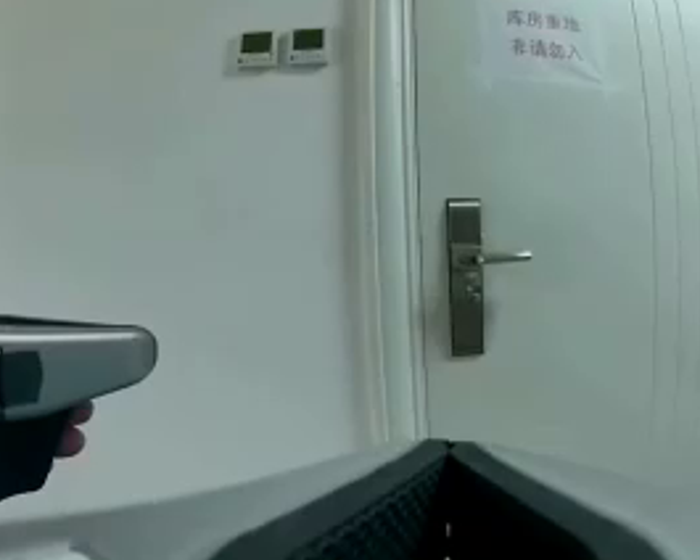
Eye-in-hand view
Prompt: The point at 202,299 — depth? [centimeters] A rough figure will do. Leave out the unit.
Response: 84

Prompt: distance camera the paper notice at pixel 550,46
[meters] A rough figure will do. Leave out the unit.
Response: 0.73

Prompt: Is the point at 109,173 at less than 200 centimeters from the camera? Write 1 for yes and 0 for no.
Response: 1

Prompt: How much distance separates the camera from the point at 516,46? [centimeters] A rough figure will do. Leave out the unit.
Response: 73

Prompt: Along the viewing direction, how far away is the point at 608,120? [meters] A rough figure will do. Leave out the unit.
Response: 0.73

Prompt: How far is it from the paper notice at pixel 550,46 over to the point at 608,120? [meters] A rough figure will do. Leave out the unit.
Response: 0.22

